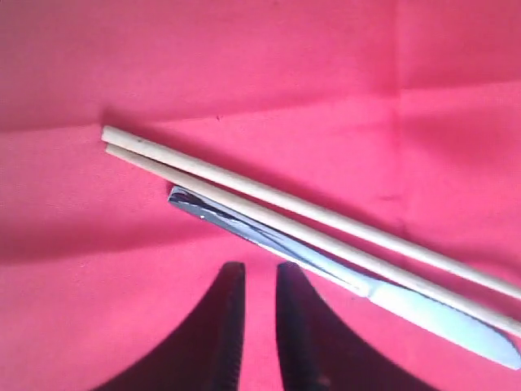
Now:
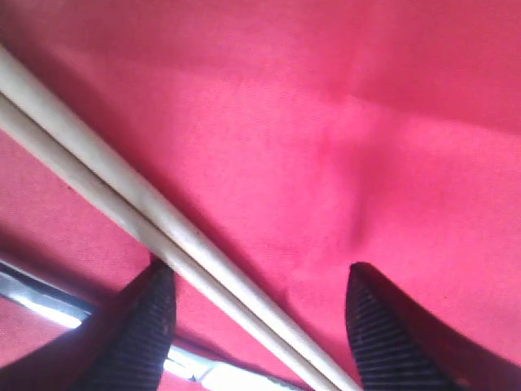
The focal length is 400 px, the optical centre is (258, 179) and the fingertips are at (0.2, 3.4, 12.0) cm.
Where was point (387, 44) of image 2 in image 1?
[416, 50]
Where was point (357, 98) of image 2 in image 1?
[409, 89]
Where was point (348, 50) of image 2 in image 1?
[391, 63]
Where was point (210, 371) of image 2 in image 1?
[375, 289]
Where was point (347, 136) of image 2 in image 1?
[411, 113]
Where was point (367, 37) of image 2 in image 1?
[401, 51]
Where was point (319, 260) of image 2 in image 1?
[422, 200]
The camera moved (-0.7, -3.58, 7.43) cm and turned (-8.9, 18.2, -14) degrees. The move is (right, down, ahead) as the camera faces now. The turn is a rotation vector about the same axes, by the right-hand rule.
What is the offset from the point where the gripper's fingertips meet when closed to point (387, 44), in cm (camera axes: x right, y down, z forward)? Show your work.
Match in image 1: (416, 50)
Lens distortion: small
With the camera's turn undone = (416, 50) rotated by (8.9, -18.2, 14) degrees = (320, 18)
Parallax in x = 320 - 387 = -67 px
Pixels from centre = 320 - 258 = 62 px
Depth = (focal length · move right - pixels from centre · move ahead) / parallax = (400 · (-0.7) - 62 · 7.43) / (-67) = (-280 - 460.66) / (-67) = -740.66 / (-67) = 11.1 cm
Right of the camera = (x - centre x) · depth / focal length = (387 - 258) · 11.1 / 400 = 3.6 cm
Down from the camera = (y - centre y) · depth / focal length = (44 - 179) · 11.1 / 400 = -3.7 cm
From the fingertips = (right, down, depth) - fingertips = (3.6, -3.7, 11.1) - (0.2, 3.4, 12.0) = (3.4, -7.1, -0.9) cm
Between the fingers? no
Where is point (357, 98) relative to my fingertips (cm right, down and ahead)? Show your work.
Match in image 1: (409, 89)
Lens distortion: small
With the camera's turn undone = (409, 89) rotated by (8.9, -18.2, 14) degrees = (303, 54)
Parallax in x = 303 - 357 = -54 px
Pixels from centre = 303 - 258 = 45 px
Depth = (focal length · move right - pixels from centre · move ahead) / parallax = (400 · (-0.7) - 45 · 7.43) / (-54) = (-280 - 334.35) / (-54) = -614.35 / (-54) = 11.4 cm
Right of the camera = (x - centre x) · depth / focal length = (357 - 258) · 11.4 / 400 = 2.8 cm
Down from the camera = (y - centre y) · depth / focal length = (98 - 179) · 11.4 / 400 = -2.3 cm
From the fingertips = (right, down, depth) - fingertips = (2.8, -2.3, 11.4) - (0.2, 3.4, 12.0) = (2.6, -5.7, -0.6) cm
Between the fingers? no
